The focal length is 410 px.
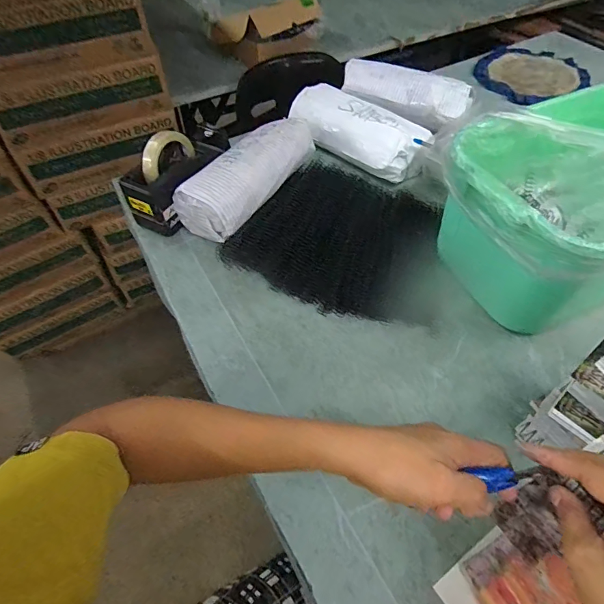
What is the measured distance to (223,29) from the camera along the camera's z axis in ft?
4.371

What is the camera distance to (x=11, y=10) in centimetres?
98.3

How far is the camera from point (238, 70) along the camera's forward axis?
4.582 ft

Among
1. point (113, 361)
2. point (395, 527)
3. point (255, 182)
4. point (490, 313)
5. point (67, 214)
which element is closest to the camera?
point (395, 527)

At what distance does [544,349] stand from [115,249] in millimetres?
1348

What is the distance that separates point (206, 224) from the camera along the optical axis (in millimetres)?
654

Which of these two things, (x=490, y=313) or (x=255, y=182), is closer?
(x=490, y=313)

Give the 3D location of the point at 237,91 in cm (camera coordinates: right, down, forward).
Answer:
(-20.9, -68.1, 132.7)

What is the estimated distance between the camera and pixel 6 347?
63.91 inches

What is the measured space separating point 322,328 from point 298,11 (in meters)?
1.304

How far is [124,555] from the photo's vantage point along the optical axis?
120.8 centimetres

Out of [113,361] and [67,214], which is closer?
[67,214]

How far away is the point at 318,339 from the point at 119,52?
97.7cm

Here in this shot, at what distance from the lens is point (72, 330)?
1636 mm

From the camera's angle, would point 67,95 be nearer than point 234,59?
Yes

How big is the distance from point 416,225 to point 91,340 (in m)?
1.532

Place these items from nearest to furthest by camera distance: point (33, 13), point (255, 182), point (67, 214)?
point (255, 182)
point (33, 13)
point (67, 214)

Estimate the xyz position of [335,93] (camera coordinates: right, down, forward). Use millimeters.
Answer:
(67, -412, 814)

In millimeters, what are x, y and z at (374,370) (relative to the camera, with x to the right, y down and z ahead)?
(93, 89, 530)

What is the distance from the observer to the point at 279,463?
29.9 cm

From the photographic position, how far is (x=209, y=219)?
639 millimetres

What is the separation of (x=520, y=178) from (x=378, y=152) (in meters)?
0.236

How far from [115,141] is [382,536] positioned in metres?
1.217
